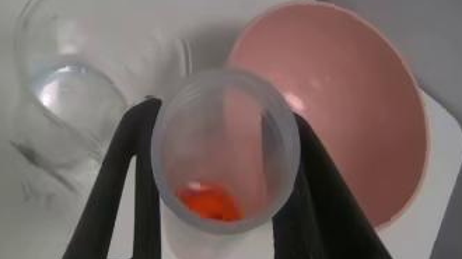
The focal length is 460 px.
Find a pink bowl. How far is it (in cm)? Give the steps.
Position in the image: (310, 45)
Opposite edges: (270, 9), (422, 179)
Size in pixels = √((422 - 270)² + (179 - 9)²) = 228 px
Actual size ≈ 14.4 cm
Depth = focal length × actual size / size in pixels = 460 × 14.4 / 228 = 29.1 cm
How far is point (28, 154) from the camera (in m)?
0.281
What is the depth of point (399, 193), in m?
0.285
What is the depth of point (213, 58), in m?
0.341
